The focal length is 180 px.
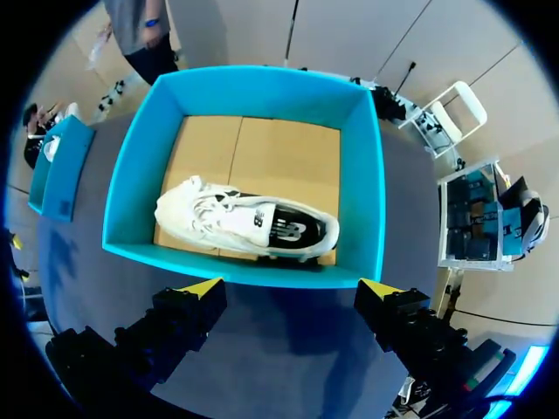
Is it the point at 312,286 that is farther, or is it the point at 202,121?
the point at 202,121

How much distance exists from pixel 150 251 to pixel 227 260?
0.387 feet

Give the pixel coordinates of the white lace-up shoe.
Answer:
[244,223]

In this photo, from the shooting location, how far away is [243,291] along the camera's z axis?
300 millimetres

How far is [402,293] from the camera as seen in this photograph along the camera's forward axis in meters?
0.079

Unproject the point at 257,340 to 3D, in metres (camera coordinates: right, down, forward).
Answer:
(-0.066, 0.240, 0.288)

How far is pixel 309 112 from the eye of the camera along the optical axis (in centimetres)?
31.8

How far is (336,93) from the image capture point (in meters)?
0.258

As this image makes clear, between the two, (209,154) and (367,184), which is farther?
(209,154)

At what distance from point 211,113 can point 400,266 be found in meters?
0.529

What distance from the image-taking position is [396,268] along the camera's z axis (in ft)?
1.130

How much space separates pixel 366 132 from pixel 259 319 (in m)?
0.366

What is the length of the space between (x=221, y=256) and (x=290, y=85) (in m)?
0.308

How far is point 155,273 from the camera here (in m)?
0.278

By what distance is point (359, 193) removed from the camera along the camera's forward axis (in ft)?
0.874

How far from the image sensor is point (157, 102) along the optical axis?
213 millimetres

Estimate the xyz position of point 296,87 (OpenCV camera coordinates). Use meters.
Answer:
(0.008, -0.212, 0.255)

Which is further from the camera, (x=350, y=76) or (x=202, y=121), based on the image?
(x=350, y=76)
